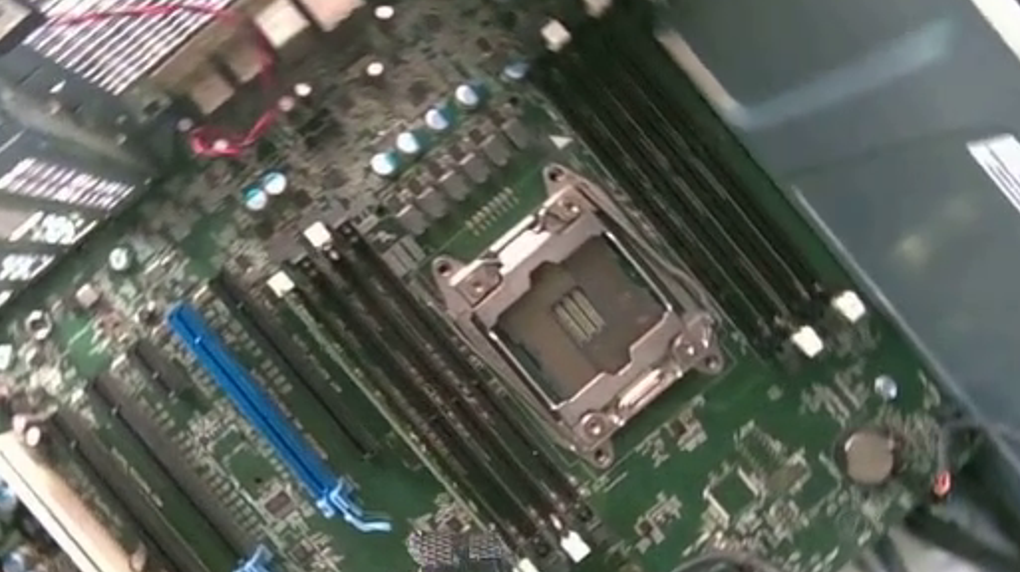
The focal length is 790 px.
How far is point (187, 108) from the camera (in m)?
0.294
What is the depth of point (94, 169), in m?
0.247
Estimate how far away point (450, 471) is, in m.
0.296
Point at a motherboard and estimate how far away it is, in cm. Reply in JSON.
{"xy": [468, 279], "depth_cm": 29.4}
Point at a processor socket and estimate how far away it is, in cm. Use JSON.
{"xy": [577, 308], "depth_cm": 30.0}
